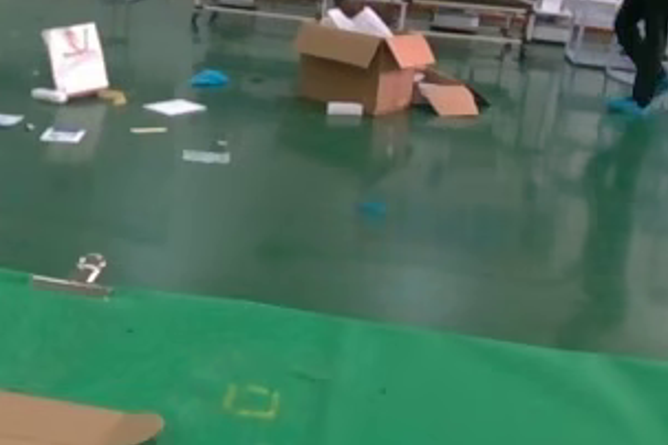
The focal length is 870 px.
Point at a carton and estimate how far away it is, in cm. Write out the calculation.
Position in the image: (347, 67)
Endpoints: (300, 63), (412, 76)
Size in the image = √((412 - 300)² + (76 - 63)²) = 113 px
Physical size ≈ 56.2 cm
Distance from the camera = focal length · physical size / size in the image = 870 · 56.2 / 113 = 432.7 cm
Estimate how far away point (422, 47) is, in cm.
434.3
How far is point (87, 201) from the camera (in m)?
2.915
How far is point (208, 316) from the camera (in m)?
0.757
